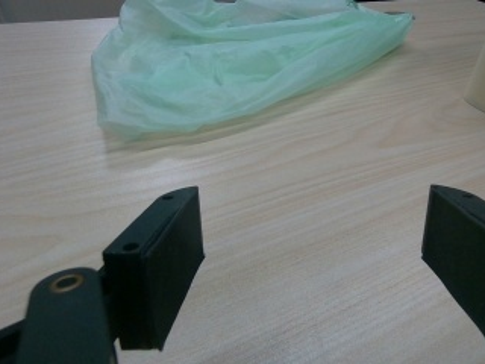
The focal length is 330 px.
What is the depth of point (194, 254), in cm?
9.5
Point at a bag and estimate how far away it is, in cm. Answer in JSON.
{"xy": [231, 61], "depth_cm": 28.8}
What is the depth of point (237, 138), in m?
0.235
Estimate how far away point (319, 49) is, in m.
0.296
